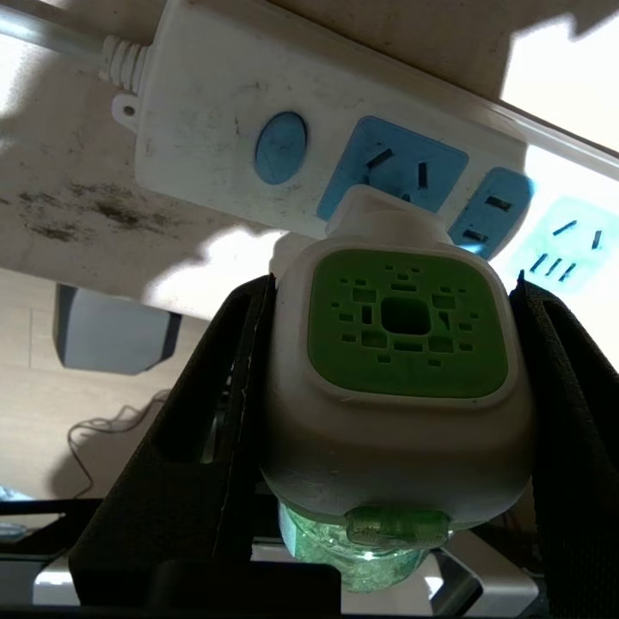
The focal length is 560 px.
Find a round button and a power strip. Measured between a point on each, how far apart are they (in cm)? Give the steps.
Round button: at (280, 148), depth ≈ 15.6 cm
Power strip: at (206, 120), depth ≈ 15.0 cm
Offset in the image plane ≈ 2.0 cm
Depth offset = 15.6 - 15.0 = 0.6 cm
Distance = √(offset in the image plane² + depth offset²) = √(2.0² + 0.6²) = 2.1 cm
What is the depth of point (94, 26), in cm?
15.4
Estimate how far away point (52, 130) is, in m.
0.173
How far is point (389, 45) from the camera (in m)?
0.167
